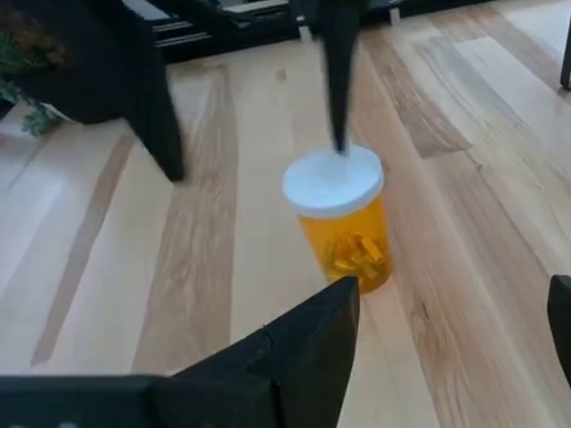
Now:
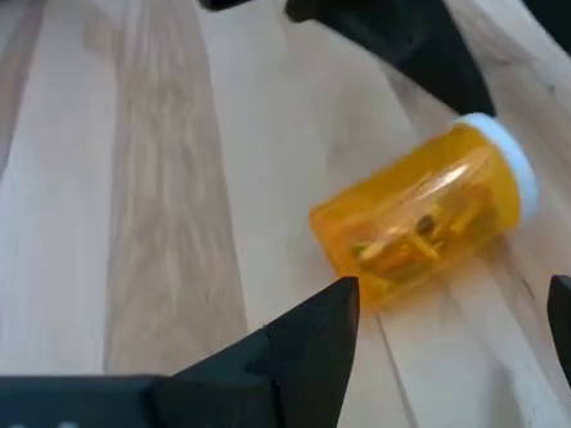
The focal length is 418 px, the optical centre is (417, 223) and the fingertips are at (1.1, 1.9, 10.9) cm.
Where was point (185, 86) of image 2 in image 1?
[220, 174]
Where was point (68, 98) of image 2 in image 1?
[143, 187]
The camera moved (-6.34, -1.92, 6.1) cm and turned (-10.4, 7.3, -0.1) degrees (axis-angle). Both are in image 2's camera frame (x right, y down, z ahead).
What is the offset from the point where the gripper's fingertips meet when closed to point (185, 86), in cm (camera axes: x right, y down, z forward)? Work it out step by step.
Same point in image 1: (220, 174)
Lens distortion: small
Corrected for the turn = (220, 174) rotated by (10.4, -7.3, 0.1) degrees = (140, 87)
Shift in x = 140 − 185 = -45 px
Pixels from centre = 140 − 417 = -277 px
Depth = (focal length × move right − pixels from centre × move ahead) ÷ shift = (418 × (-6.34) − (-277) × 6.1) ÷ (-45) = (-2650.12 − (-1689.7)) ÷ (-45) = -960.42 ÷ (-45) = 21.3 cm
Right of the camera = (x − centre x) × depth ÷ focal length = (185 − 417) × 21.3 ÷ 418 = -11.8 cm
Down from the camera = (y − centre y) × depth ÷ focal length = (86 − 223) × 21.3 ÷ 418 = -7.0 cm
Offset = (right, down, depth) − fingertips = (-11.8, -7.0, 21.3) − (1.1, 1.9, 10.9) = (-12.9, -8.9, 10.4) cm
Would closing now pinch that exact spot? no
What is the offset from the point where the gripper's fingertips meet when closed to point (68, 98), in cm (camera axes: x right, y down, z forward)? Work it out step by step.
Same point in image 1: (143, 187)
Lens distortion: small
Corrected for the turn = (143, 187) rotated by (10.4, -7.3, 0.1) degrees = (48, 100)
Shift in x = 48 − 68 = -20 px
Pixels from centre = 48 − 417 = -369 px
Depth = (focal length × move right − pixels from centre × move ahead) ÷ shift = (418 × (-6.34) − (-369) × 6.1) ÷ (-20) = (-2650.12 − (-2250.9)) ÷ (-20) = -399.22 ÷ (-20) = 20.0 cm
Right of the camera ≈ -16.9 cm
Down from the camera ≈ -6.1 cm
Offset = (right, down, depth) − fingertips = (-16.9, -6.1, 20.0) − (1.1, 1.9, 10.9) = (-18.0, -8.0, 9.1) cm
Would closing now pinch that exact spot? no
